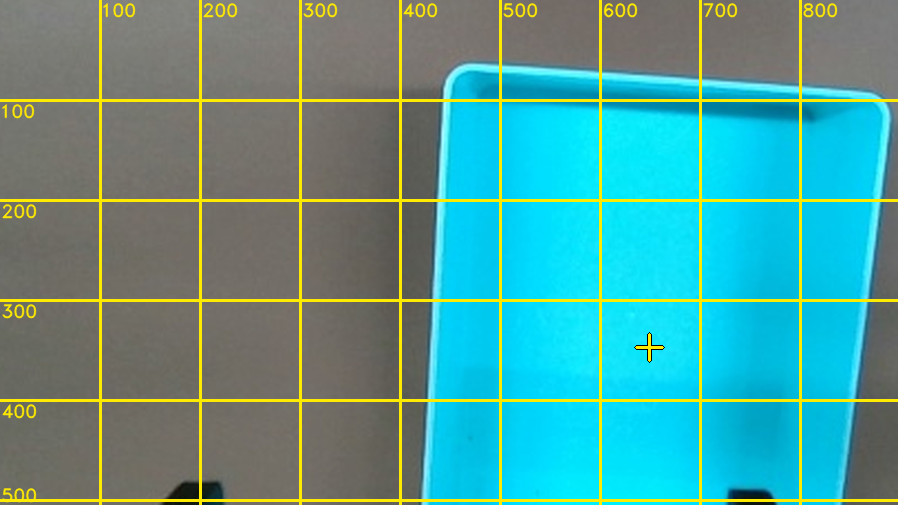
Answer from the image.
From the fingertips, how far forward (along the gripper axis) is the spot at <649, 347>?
40.5 centimetres
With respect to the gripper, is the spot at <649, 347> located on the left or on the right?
Right
